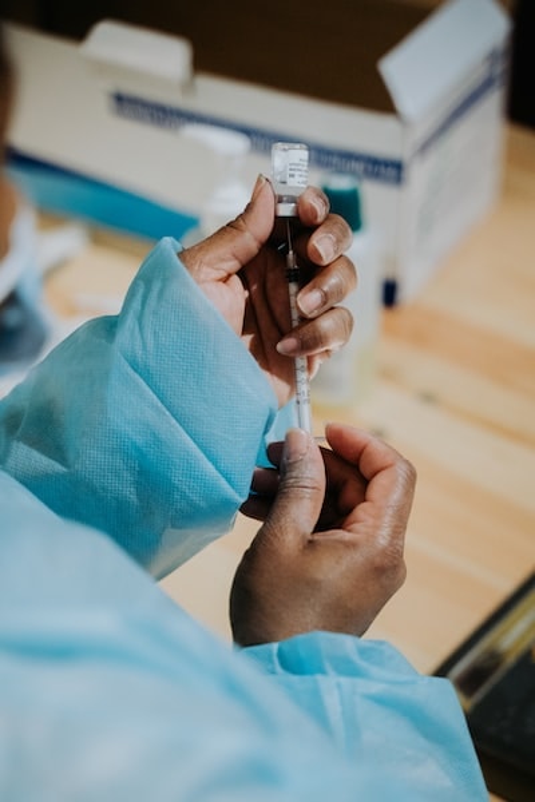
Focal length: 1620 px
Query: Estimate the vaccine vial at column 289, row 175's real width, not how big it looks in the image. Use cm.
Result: About 1.7 cm
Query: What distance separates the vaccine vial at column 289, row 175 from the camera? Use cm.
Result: About 76.9 cm
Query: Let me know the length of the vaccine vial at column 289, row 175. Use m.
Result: About 0.035 m
